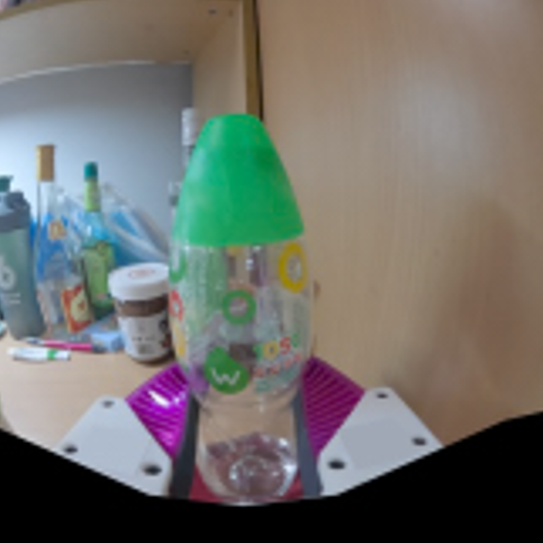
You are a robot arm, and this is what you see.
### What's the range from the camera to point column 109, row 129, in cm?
53.5 cm.

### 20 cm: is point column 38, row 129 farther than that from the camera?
Yep.

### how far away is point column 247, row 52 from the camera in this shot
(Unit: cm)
27.6 cm.

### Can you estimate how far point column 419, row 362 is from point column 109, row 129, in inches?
27.5 in.

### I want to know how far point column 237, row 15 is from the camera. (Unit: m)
0.265 m.

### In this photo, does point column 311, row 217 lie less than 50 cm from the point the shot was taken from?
Yep.

